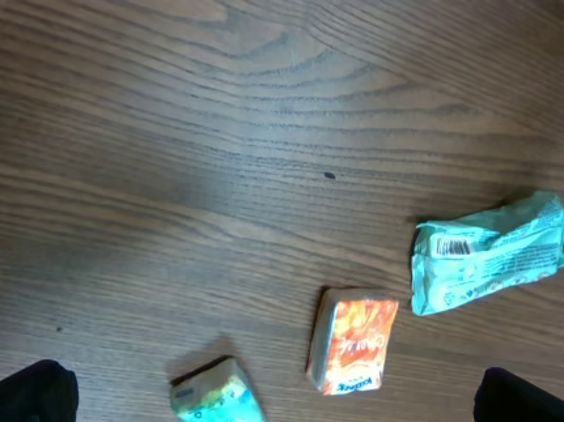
**Question:** How far ahead along the tool axis is the teal packet seen at (486,252) from the TCP in millimetres? Reply in plain English.
**Answer:** In the pointing direction, the distance still to close between the jaws and the teal packet seen at (486,252) is 203 mm.

**Question:** How far left or right of the fingertips is the orange packet seen at (357,311) in millimetres? Reply in plain English.
**Answer:** For the fingers to line up with the orange packet seen at (357,311), the hand should shift 61 mm right.

**Question:** If I wanted my jaws lined up with the teal packet seen at (486,252), how far would I slide sideways in millimetres? Reply in plain English.
**Answer:** I need to move sideways to line up with the teal packet seen at (486,252), and the move is 157 mm right.

